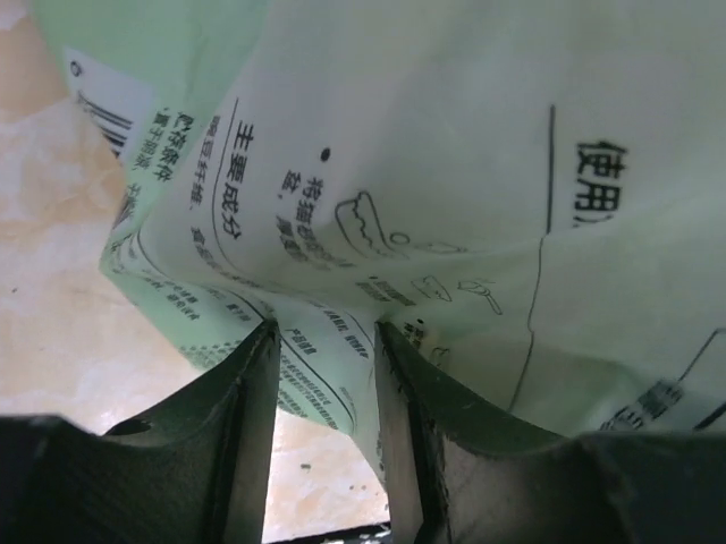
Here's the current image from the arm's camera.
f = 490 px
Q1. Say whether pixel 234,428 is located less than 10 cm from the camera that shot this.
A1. Yes.

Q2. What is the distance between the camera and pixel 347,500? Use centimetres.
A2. 29.9

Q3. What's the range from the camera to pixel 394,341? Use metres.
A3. 0.126

